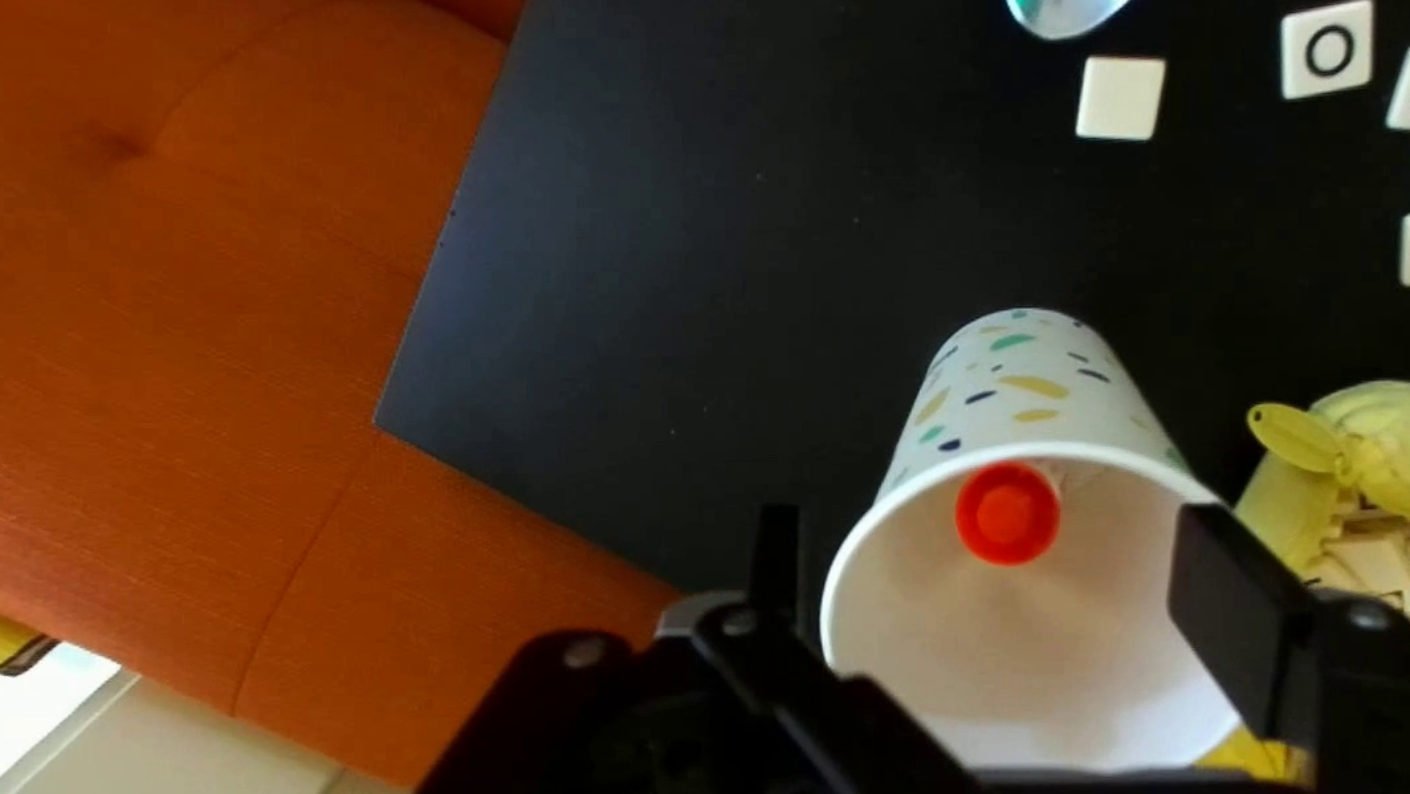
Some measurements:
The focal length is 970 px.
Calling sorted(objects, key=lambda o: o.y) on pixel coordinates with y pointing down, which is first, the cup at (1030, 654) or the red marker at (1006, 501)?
the red marker
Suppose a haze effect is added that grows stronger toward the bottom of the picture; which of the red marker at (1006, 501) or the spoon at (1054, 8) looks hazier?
the red marker
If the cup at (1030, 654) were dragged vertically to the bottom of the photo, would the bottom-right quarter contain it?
yes
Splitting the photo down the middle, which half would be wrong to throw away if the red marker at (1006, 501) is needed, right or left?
right
